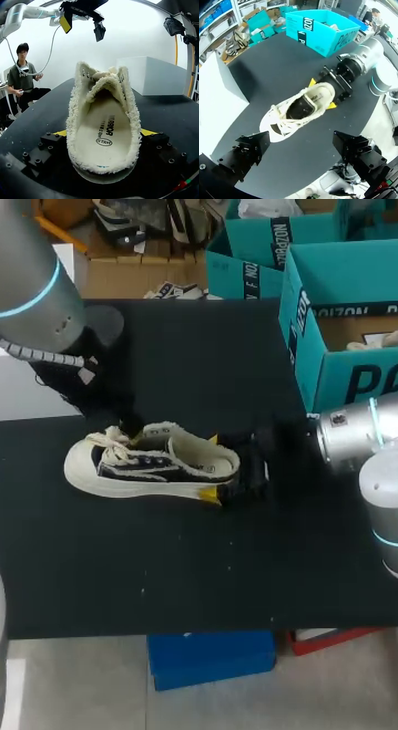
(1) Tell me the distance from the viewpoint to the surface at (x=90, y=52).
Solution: 133.1 centimetres
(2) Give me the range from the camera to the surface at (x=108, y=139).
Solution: 8.3 centimetres
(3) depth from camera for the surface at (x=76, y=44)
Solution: 126.8 centimetres
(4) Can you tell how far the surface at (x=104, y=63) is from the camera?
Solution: 140.3 centimetres
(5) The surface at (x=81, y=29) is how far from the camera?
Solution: 114.4 centimetres
